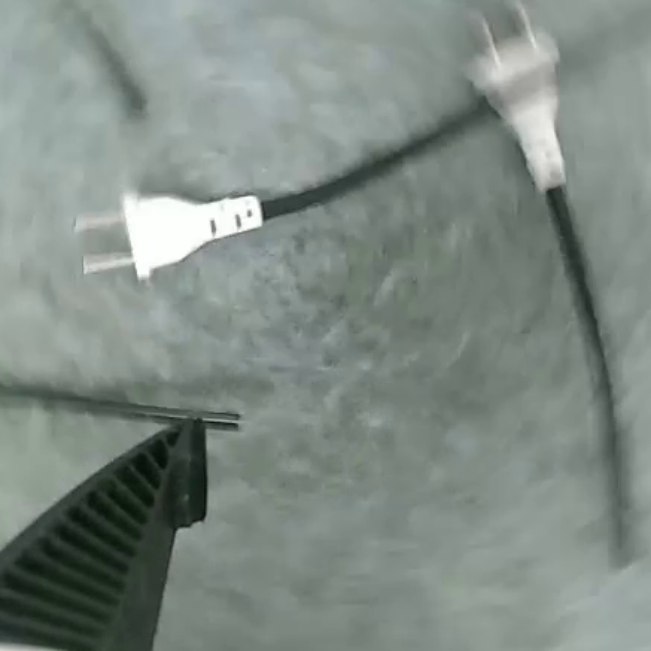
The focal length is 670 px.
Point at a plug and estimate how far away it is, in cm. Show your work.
Location: (169, 228)
Edges: (154, 197), (182, 260)
Size in the image = sqrt((182 - 154)**2 + (260 - 197)**2) = 69 px
True size ~ 2.0 cm
Distance from the camera = focal length * true size / size in the image = 670 * 2.0 / 69 = 19.4 cm
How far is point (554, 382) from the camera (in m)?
0.214
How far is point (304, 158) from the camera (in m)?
0.204
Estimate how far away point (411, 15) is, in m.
0.205
